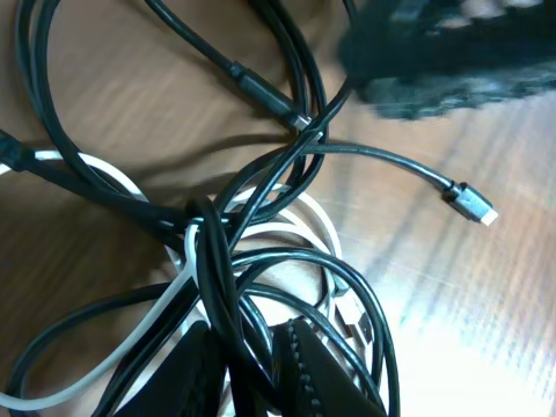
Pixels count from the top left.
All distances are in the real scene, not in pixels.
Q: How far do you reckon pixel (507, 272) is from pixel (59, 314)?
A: 21.6 cm
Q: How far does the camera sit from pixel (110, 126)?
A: 14.3 cm
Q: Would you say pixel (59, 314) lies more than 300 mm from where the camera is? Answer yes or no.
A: No
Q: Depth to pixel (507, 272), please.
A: 20.9 cm
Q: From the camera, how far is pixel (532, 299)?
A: 21.3 cm
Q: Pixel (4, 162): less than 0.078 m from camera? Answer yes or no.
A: No
